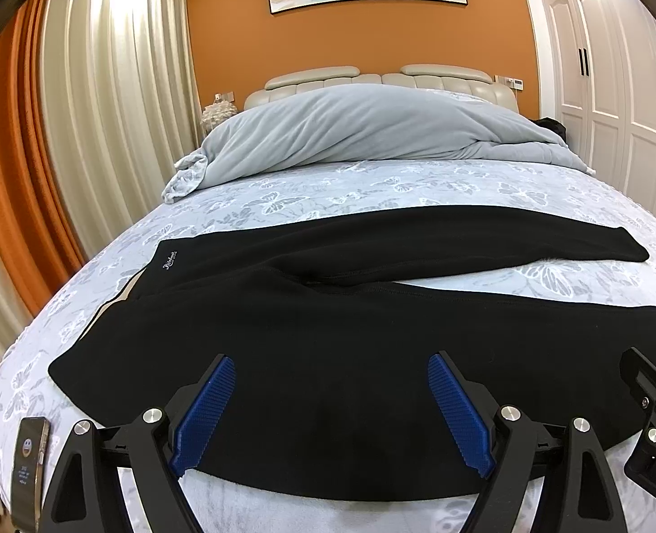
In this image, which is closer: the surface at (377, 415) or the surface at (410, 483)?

The surface at (410, 483).

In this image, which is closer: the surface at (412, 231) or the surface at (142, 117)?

The surface at (412, 231).

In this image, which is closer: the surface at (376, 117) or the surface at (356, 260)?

The surface at (356, 260).

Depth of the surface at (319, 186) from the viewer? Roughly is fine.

668 mm.

